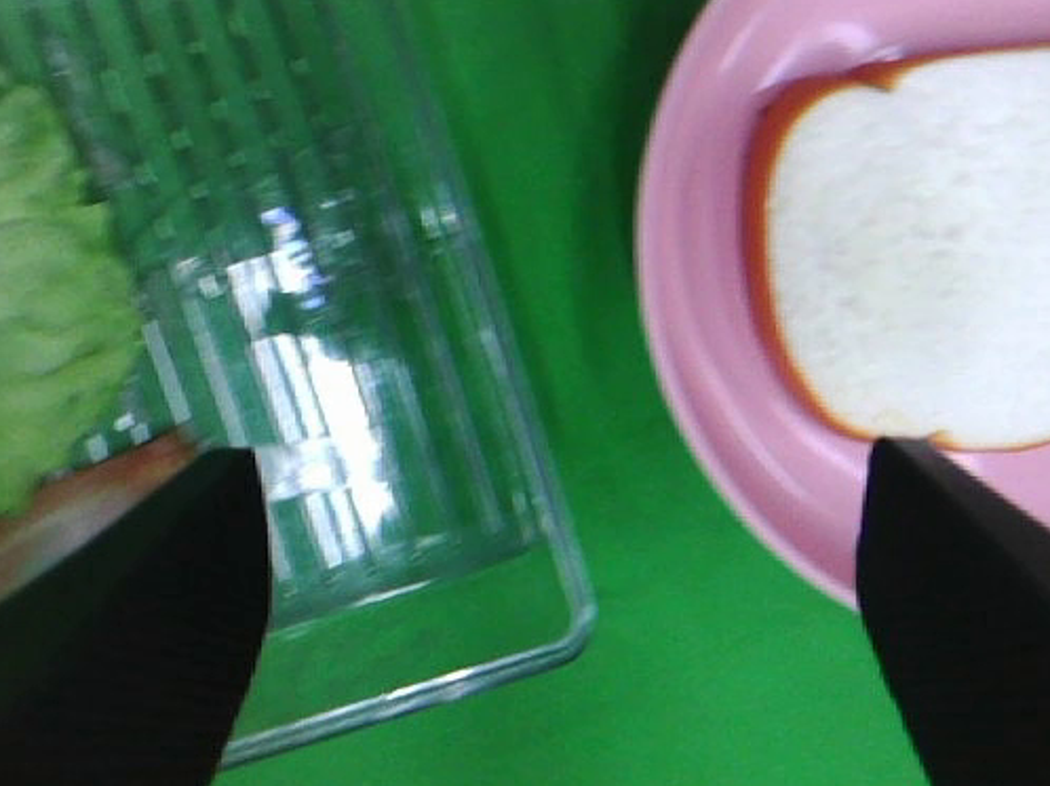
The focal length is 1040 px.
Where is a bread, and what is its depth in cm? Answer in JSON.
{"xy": [994, 237], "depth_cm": 25.8}
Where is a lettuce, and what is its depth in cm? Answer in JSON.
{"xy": [13, 321], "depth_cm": 24.5}
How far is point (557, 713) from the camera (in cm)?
28.1
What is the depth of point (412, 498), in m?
0.271
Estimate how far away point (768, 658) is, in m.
0.287
